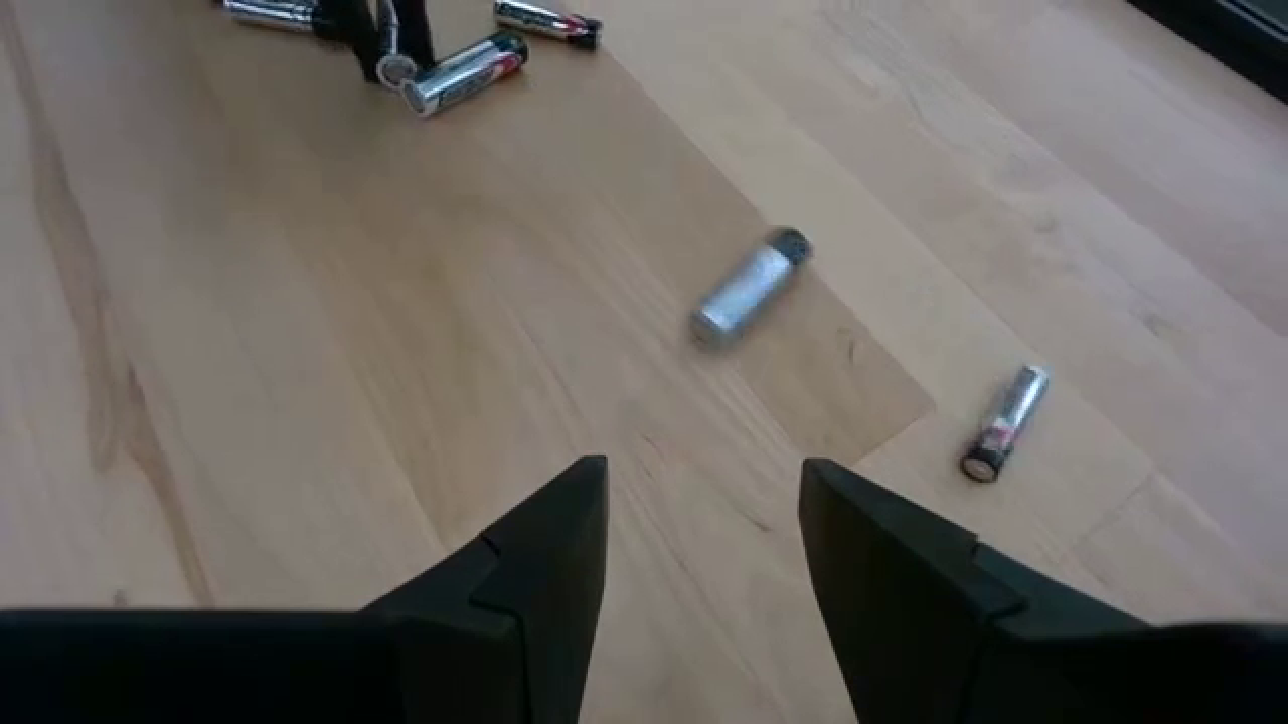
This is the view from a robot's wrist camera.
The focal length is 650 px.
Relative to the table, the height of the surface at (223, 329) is 0.0 centimeters.
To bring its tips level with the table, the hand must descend 6.0 centimeters.
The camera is 16.0 centimeters above the table.
